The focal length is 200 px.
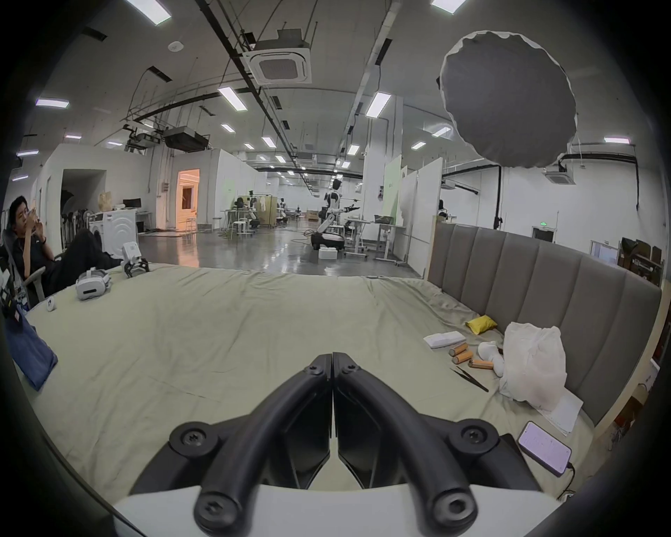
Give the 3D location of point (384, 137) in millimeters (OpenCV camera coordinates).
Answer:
(1502, -4027, 5113)

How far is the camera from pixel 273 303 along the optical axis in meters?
0.67

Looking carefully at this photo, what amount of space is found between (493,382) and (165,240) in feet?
21.05

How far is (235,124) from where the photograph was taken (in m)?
5.18

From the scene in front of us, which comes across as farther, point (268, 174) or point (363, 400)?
point (268, 174)

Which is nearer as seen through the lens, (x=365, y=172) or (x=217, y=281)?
(x=217, y=281)

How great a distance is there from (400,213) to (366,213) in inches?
84.73

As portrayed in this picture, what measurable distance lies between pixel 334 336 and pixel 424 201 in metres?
2.86

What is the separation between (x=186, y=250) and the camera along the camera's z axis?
3.41 m

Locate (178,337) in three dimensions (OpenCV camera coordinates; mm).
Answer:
(-409, 177, 391)

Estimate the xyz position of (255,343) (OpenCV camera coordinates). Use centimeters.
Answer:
(-19.8, 18.4, 44.6)

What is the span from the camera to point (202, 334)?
430 mm

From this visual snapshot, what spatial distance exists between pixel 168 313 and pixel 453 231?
3.978 feet

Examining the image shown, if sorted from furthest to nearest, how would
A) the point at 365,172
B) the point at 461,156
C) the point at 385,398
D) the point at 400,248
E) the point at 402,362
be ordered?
the point at 461,156 → the point at 365,172 → the point at 400,248 → the point at 402,362 → the point at 385,398

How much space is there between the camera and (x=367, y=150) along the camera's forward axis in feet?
17.83

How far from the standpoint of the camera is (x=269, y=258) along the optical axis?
10.963 ft

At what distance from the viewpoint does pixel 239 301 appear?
2.120 feet

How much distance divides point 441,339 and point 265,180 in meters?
7.57

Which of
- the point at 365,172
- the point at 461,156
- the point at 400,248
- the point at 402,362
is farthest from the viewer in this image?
the point at 461,156

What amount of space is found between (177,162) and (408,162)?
862.6 cm

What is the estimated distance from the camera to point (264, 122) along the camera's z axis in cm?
529.3

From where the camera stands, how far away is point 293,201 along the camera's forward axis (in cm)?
680.6

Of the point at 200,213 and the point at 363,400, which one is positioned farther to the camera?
the point at 200,213
